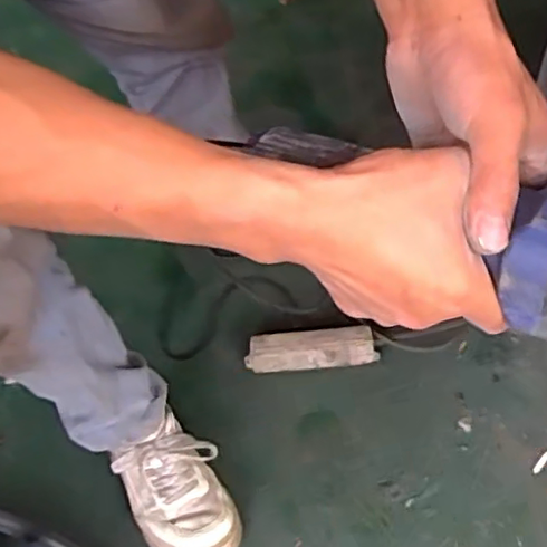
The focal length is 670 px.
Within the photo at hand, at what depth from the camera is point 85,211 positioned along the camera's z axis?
1.002 feet

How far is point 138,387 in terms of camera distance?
79.5 centimetres

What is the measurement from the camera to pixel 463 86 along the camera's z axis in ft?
1.03

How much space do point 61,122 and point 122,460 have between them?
63.9 centimetres

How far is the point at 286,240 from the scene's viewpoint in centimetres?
31.4

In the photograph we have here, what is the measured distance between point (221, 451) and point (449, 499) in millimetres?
297

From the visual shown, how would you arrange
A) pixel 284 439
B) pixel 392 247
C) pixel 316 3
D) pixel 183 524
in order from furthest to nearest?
pixel 316 3 → pixel 284 439 → pixel 183 524 → pixel 392 247

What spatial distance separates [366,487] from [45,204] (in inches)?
26.86

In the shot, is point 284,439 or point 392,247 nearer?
point 392,247

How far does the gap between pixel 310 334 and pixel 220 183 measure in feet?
2.22

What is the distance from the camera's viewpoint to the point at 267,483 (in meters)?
0.88

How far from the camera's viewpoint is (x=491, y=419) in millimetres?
905

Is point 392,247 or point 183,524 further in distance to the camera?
point 183,524

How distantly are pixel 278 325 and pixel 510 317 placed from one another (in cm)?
69.5

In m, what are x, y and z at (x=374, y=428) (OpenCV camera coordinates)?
(0.138, 0.209, 0.921)

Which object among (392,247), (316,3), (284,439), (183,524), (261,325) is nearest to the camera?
(392,247)

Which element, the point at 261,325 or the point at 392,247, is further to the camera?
the point at 261,325

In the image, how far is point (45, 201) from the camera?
0.30 m

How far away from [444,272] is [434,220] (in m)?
0.03

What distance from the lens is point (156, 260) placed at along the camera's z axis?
111.7 cm

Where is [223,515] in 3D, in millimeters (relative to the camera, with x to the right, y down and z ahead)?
(-58, 286, 825)

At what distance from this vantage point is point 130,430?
0.81m

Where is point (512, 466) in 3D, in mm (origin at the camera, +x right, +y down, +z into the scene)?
(307, 246, 856)
